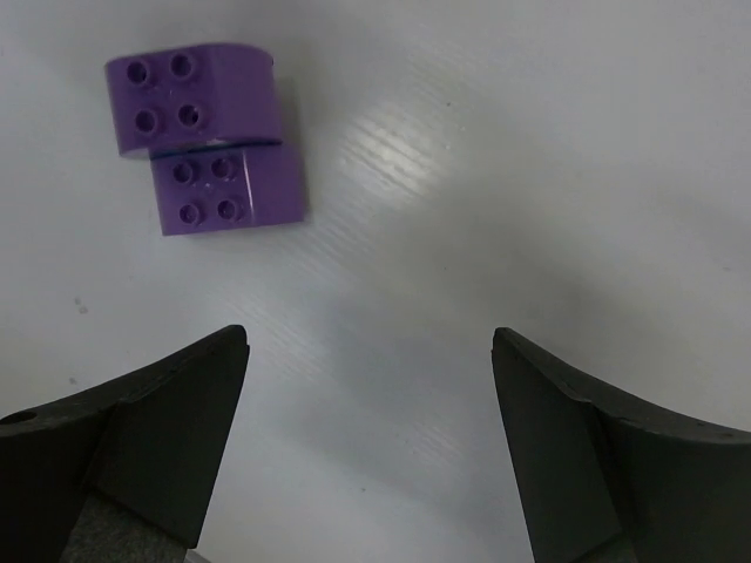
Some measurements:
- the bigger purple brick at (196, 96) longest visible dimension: 5.7 centimeters.
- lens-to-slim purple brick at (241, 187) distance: 17.8 centimeters.
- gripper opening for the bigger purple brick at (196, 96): 3.3 centimeters.
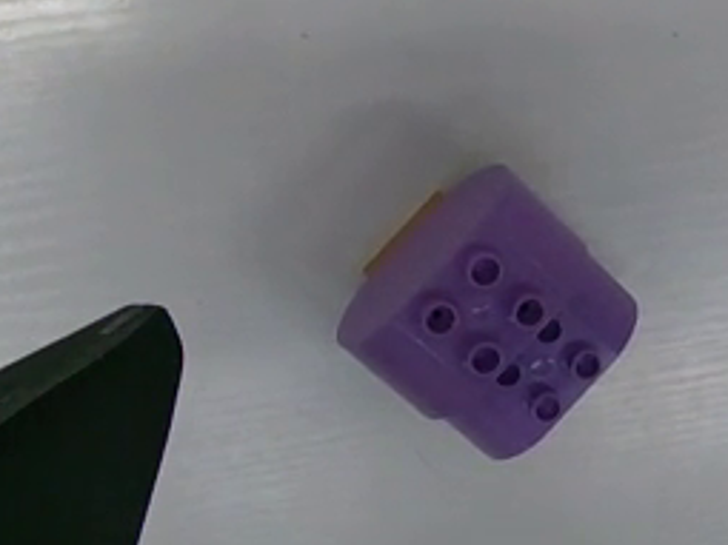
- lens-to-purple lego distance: 27.7 centimeters.
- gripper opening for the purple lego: 6.6 centimeters.
